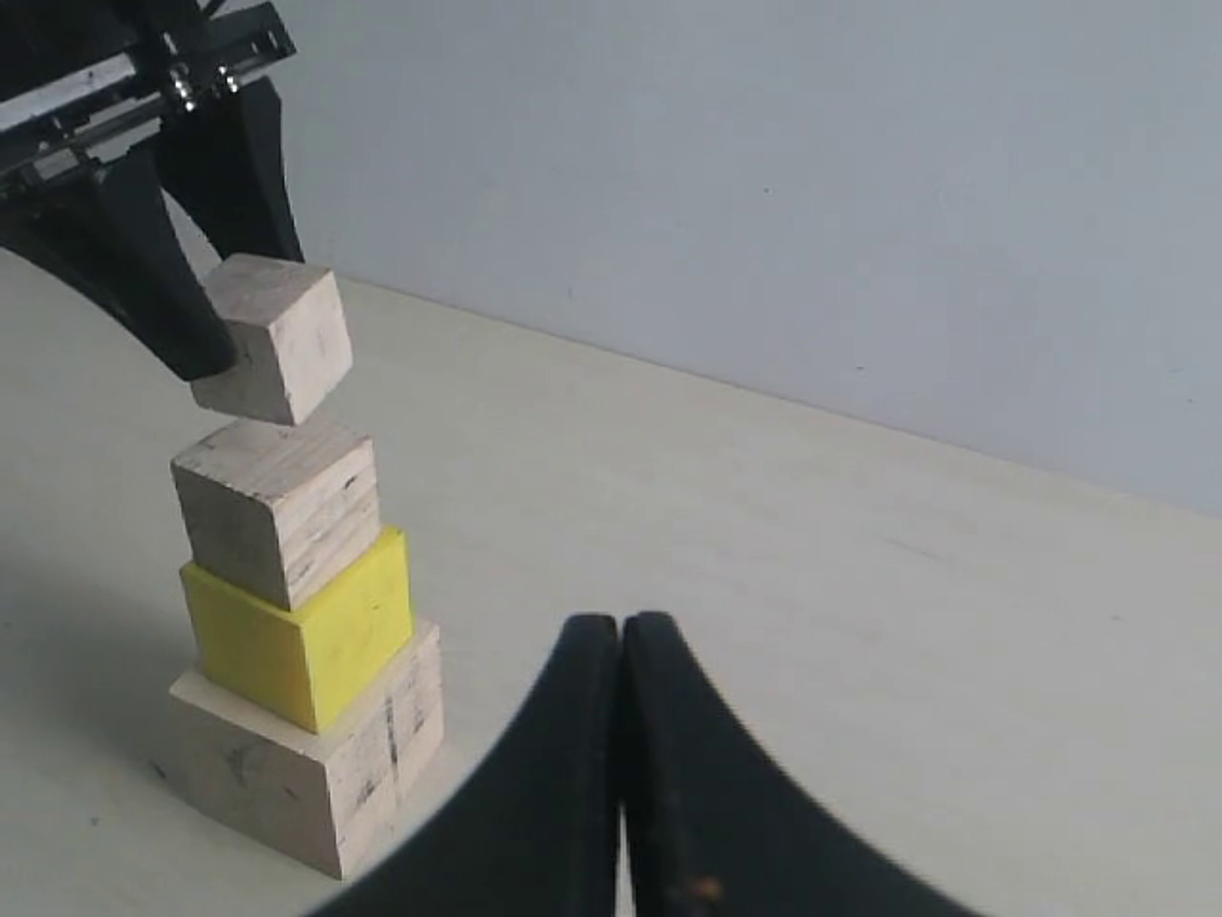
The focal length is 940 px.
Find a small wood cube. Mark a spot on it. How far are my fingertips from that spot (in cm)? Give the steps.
Where the fingertips would meet: pixel (620, 683), depth ≈ 12.0 cm
Small wood cube: pixel (277, 342), depth ≈ 28.8 cm
Forward = object depth − fingertip depth = 28.8 − 12.0 = 16.8 cm
Right of the fingertips ≈ -10.2 cm
Down from the fingertips ≈ -5.7 cm
Distance = √(forward² + right² + down²) = √(16.8² + (-10.2)² + (-5.7)²) = 20.5 cm
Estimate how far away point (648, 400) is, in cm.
74.1
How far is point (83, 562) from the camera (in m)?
0.546
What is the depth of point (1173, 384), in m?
0.628
